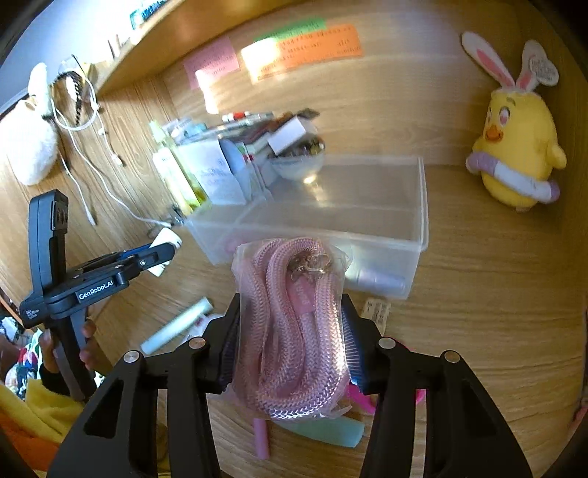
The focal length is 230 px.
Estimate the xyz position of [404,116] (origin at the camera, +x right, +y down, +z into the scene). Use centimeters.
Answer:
(19.7, -22.2, 31.0)

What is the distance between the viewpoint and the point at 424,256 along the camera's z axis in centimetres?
21.4

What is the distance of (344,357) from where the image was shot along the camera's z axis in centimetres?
8.6

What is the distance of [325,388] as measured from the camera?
0.263 ft

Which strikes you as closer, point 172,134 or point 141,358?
point 141,358

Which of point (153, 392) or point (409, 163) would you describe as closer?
point (153, 392)

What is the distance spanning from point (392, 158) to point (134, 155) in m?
0.51

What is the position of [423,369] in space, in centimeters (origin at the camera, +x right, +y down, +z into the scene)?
(4.8, 4.5, 6.3)

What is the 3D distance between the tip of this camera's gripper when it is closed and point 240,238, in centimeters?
12.0

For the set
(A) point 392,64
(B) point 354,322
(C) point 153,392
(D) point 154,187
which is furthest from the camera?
(D) point 154,187

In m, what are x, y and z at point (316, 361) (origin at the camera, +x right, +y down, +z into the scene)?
(0.011, 0.051, 0.089)

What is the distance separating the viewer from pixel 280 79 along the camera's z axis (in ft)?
1.14

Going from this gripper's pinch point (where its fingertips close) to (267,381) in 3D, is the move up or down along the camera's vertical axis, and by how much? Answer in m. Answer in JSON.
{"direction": "down", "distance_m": 0.023}

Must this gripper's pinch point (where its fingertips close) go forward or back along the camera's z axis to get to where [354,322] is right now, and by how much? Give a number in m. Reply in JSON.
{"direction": "back", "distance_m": 0.040}

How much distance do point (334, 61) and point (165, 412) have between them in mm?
536

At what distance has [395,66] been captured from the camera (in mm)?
253

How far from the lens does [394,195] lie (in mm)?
275

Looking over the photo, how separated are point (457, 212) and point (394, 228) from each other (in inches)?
3.99

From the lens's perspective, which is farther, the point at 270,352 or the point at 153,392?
the point at 270,352

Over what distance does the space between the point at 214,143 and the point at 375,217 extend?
0.869 feet

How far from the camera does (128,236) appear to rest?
0.41 metres

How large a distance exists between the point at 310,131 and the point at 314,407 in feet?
1.28

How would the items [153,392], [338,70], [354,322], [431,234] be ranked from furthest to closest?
[338,70] → [431,234] → [354,322] → [153,392]

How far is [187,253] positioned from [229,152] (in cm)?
18.1

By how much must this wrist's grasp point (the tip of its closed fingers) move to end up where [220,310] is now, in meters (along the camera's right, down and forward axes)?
(-0.079, 0.037, 0.112)

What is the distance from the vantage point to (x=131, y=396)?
4.5 centimetres

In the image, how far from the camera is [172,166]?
14.27 inches
